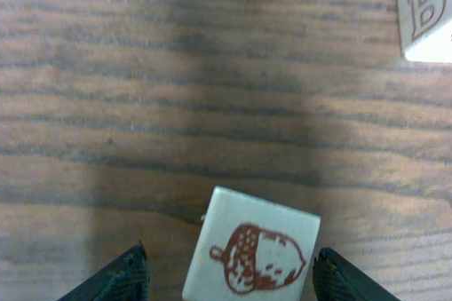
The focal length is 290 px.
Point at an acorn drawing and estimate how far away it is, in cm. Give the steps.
Pixel: (260, 257)
Edge pixels: (226, 277), (291, 238)
Size in pixels = √((291 - 226)² + (277 - 238)²) = 76 px
True size ≈ 2.0 cm
Depth = focal length · true size / size in pixels = 290 · 2.0 / 76 = 7.6 cm
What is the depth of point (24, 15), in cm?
10.9
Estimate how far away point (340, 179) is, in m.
0.111
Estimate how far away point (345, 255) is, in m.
0.108
